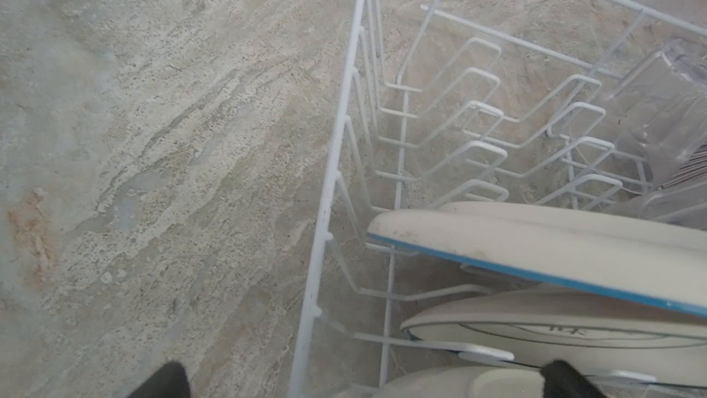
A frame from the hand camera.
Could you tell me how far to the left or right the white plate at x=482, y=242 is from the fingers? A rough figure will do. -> Right: 42mm.
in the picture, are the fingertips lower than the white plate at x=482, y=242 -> Yes.
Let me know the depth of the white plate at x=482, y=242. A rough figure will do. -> About 128mm.
